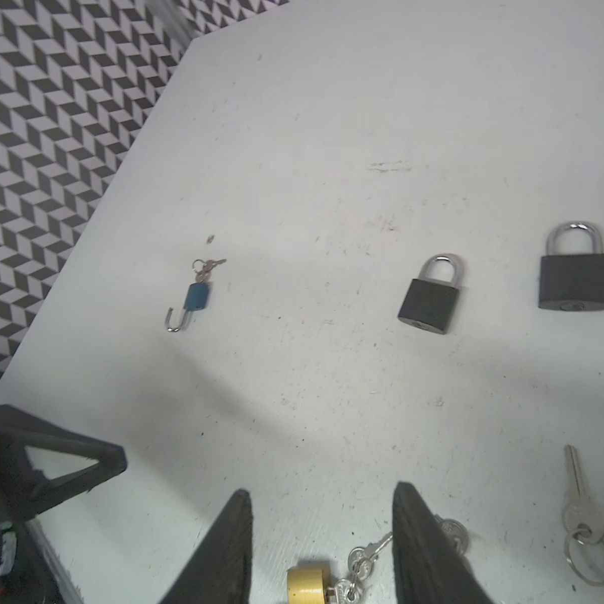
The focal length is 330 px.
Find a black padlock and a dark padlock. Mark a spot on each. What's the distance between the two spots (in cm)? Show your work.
Black padlock: at (429, 300), depth: about 22.4 cm
Dark padlock: at (576, 275), depth: about 18.9 cm
Gap in the image plane: about 7.2 cm
Depth gap = 22.4 - 18.9 = 3.5 cm
Straight-line distance = sqrt(gap in the image plane^2 + depth gap^2) = sqrt(7.2^2 + 3.5^2) = 8.0 cm
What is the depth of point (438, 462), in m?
0.19
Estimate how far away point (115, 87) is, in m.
0.63
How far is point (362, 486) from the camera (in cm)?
20.9
